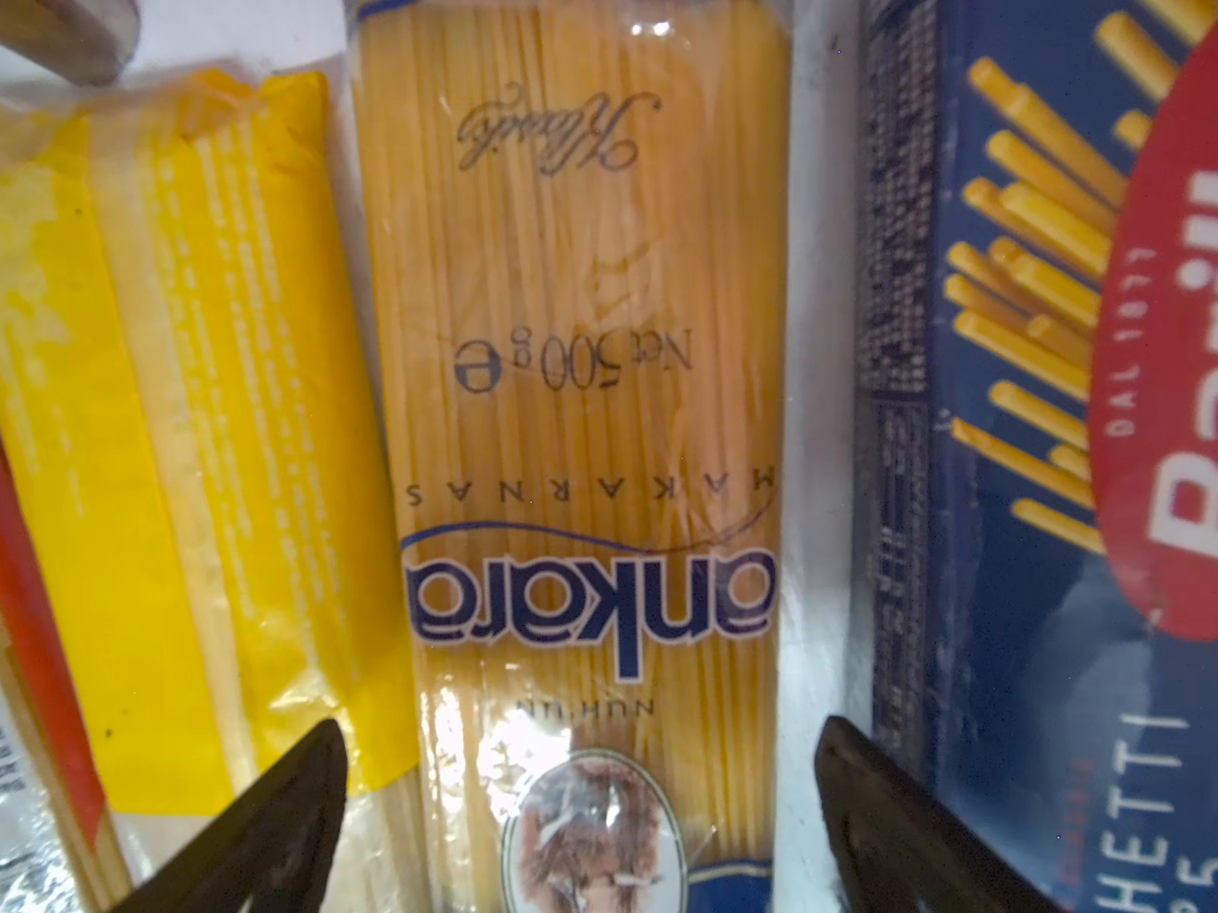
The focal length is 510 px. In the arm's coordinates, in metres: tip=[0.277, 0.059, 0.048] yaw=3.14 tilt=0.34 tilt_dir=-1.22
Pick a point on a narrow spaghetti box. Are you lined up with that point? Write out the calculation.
Narrow spaghetti box: at (1097, 315)
Going straight down, the gripper lands at: (572, 710)
Offset right in the image ≈ 0.079 m
Offset up in the image ≈ 0.071 m
Image right, in the arm's axes = (cos(yaw), sin(yaw)) = (cos(3.14), sin(3.14)) = (-1.000, 0.002)
Image up, in the arm's axes = (-sin(yaw), cos(yaw)) = (-0.002, -1.000)
Move = offset right × image right + offset up × image up = 0.079 × (-1.000, 0.002) + 0.071 × (-0.002, -1.000) = (-0.079, -0.071) m
Goal = tip + move = (0.277, 0.059) + (-0.079, -0.071) = (0.198, -0.012) m
Distance to move = √((-0.079)² + (-0.071)²) = 0.106 m
Lined up (within 0.02 m)? 0.106 ≥ 0.02, so no
